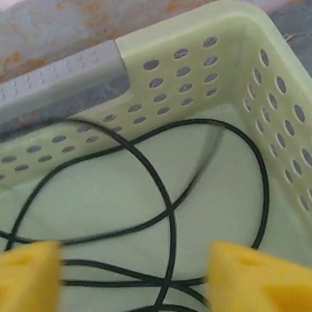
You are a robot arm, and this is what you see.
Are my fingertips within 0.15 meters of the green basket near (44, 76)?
yes
